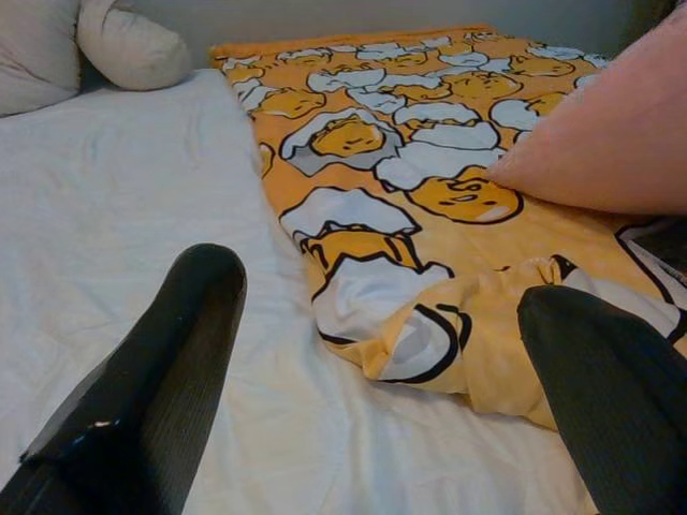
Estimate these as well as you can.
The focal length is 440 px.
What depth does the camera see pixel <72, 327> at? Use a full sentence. The distance from the camera to pixel <72, 327> is 35.7 cm.
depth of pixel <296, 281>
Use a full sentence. The camera is separated from pixel <296, 281> by 38.5 cm.
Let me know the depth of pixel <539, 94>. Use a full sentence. Pixel <539, 94> is at a depth of 76.1 cm.
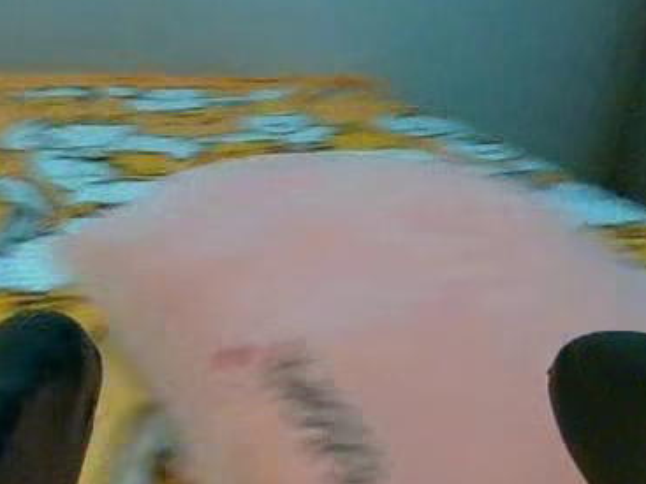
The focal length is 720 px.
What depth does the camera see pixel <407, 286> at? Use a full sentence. The distance from the camera to pixel <407, 286> is 25.6 cm.
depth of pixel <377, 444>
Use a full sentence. The camera is separated from pixel <377, 444> by 19.5 cm.
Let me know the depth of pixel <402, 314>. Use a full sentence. Pixel <402, 314> is at a depth of 23.9 cm.
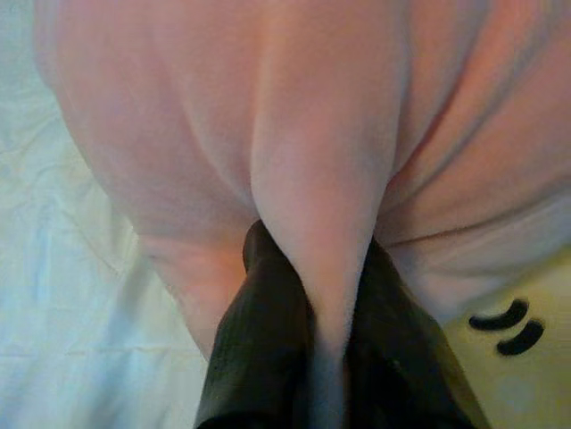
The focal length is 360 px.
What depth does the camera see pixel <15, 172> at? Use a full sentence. The distance from the camera to pixel <15, 172> is 30.6 cm.
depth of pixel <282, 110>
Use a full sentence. The camera is separated from pixel <282, 110> by 6.4 cm.
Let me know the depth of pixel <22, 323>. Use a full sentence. Pixel <22, 323> is at a depth of 22.3 cm.
